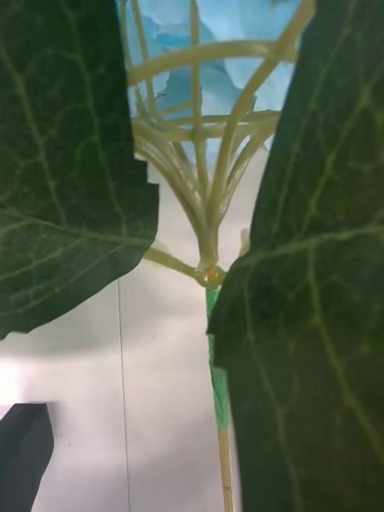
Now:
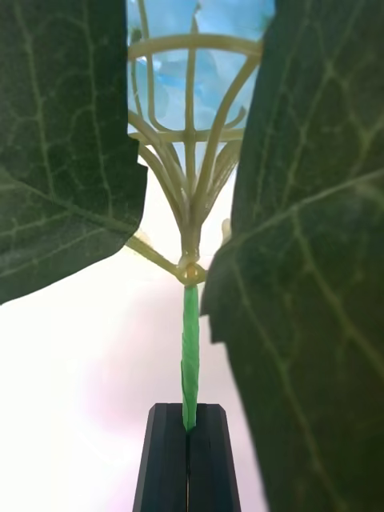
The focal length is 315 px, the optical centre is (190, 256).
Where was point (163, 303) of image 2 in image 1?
out of view
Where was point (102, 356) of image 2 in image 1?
out of view
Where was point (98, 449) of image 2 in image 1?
out of view
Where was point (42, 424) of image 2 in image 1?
out of view
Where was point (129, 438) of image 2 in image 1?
out of view
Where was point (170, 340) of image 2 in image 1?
out of view
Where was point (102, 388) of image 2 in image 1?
out of view
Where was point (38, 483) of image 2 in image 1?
out of view
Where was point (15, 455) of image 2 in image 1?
out of view
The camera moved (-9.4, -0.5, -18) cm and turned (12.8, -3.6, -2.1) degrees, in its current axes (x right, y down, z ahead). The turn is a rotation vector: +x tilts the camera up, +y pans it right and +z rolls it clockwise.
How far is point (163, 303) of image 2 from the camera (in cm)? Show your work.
Same point in image 1: out of view, so can't triangulate
Estimated depth ≈ 26.1 cm
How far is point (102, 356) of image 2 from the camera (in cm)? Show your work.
Same point in image 1: out of view, so can't triangulate
Estimated depth ≈ 24.3 cm
